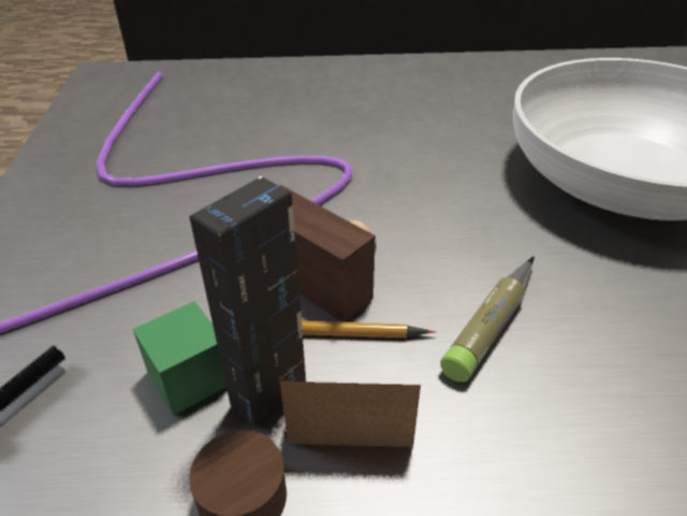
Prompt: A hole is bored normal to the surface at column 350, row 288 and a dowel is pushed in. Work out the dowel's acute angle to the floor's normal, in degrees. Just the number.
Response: 90

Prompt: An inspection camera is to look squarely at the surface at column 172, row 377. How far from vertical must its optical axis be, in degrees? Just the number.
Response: 90

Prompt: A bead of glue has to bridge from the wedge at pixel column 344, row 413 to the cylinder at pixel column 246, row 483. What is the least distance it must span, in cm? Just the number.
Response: 1.2

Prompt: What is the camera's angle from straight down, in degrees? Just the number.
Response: 49

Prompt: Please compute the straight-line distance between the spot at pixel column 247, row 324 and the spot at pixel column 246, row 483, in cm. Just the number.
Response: 6.3

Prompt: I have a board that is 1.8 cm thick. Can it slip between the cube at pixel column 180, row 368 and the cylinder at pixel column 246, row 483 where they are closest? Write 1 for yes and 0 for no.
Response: 1

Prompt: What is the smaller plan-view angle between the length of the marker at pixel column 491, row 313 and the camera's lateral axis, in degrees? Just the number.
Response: 55

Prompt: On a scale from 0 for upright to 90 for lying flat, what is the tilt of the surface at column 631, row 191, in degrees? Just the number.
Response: 7

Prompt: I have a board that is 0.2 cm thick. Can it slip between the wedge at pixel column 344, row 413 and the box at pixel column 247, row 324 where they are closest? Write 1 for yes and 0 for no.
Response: 1

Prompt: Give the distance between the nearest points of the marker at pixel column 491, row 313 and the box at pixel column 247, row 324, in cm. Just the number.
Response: 6.8

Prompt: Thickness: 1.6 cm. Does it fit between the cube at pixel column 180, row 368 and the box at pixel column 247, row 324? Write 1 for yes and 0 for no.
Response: 0

